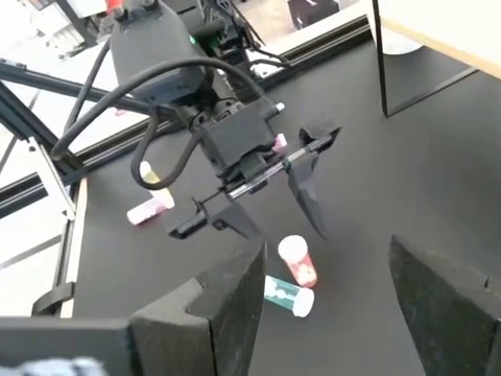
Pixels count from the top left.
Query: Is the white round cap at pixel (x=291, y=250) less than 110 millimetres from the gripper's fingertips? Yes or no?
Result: no
